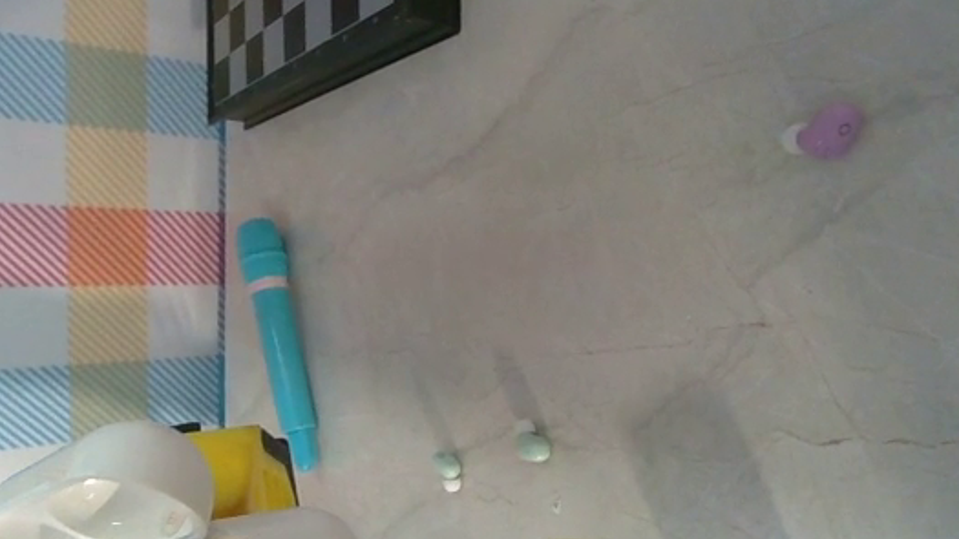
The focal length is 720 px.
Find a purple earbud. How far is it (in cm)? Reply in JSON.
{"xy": [832, 132], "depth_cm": 26.8}
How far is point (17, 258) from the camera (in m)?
0.757
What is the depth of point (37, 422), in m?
0.778
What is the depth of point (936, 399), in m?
0.253
